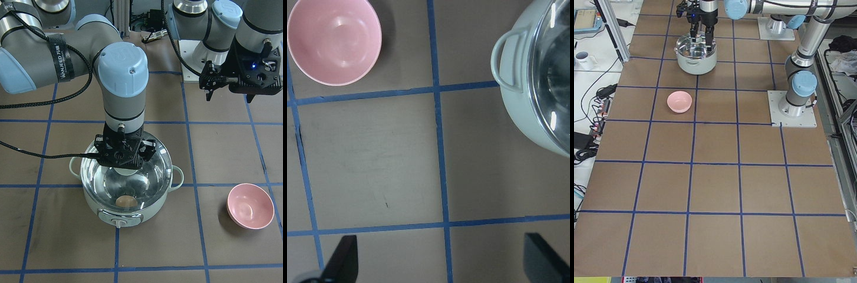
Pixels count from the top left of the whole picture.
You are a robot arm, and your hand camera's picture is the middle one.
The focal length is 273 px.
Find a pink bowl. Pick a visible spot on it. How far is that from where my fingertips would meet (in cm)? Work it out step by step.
Where the fingertips would meet: at (438, 240), depth: about 16.0 cm
Pink bowl: at (333, 41), depth: about 42.2 cm
Forward = object depth - fingertip depth = 42.2 - 16.0 = 26.2 cm
Right of the fingertips: about -14.3 cm
Down from the fingertips: about -21.3 cm
Distance = sqrt(forward^2 + right^2 + down^2) = sqrt(26.2^2 + (-14.3)^2 + (-21.3)^2) = 36.7 cm
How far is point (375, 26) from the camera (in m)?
0.384
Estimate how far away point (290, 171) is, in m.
0.479
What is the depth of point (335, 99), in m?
0.450
